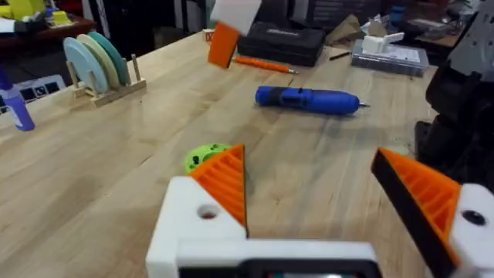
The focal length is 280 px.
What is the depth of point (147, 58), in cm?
77.6
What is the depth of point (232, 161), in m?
0.175
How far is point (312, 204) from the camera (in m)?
0.380
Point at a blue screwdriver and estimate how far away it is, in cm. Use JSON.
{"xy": [309, 98], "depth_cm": 55.2}
